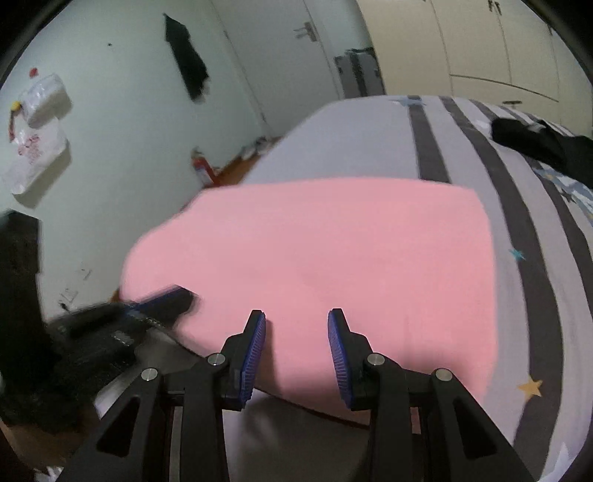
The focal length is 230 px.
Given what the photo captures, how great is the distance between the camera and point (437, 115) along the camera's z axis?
1.214 ft

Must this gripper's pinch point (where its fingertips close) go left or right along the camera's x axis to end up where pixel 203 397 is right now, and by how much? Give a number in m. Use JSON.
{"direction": "left", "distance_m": 0.029}

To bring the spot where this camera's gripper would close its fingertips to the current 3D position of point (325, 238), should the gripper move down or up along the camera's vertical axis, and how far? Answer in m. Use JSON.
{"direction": "up", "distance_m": 0.051}

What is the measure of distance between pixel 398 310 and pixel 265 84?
86.25 inches

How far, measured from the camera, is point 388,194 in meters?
0.19

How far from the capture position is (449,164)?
0.25 meters

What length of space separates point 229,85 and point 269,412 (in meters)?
2.22

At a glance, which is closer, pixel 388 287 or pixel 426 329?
pixel 426 329

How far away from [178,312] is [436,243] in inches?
7.65

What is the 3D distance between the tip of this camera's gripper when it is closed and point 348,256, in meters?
0.06

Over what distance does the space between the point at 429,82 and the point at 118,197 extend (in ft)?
6.16

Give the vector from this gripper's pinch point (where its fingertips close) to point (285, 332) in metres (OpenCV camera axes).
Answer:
(-0.007, 0.008, 0.001)

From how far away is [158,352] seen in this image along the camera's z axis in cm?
19.3

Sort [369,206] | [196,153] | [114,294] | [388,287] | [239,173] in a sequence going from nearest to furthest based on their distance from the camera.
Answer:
[388,287]
[369,206]
[114,294]
[196,153]
[239,173]

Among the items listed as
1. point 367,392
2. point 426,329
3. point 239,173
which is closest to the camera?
point 367,392

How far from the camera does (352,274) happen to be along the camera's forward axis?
0.485 ft

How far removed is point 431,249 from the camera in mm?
141

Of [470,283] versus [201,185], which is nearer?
[470,283]

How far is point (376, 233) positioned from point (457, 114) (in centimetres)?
48.2

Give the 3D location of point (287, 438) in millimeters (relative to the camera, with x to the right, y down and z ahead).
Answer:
(-6, 120, 117)

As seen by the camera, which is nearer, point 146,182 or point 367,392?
point 367,392

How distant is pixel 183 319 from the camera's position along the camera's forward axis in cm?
15.2

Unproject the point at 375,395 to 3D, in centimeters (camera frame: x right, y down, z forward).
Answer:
(2.6, 4.5, 6.2)

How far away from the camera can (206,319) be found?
0.487 ft

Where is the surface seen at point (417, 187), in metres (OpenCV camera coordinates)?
(0.114, -0.066, 0.186)

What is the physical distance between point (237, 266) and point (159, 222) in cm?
144.1

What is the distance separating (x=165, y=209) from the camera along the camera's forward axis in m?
1.35
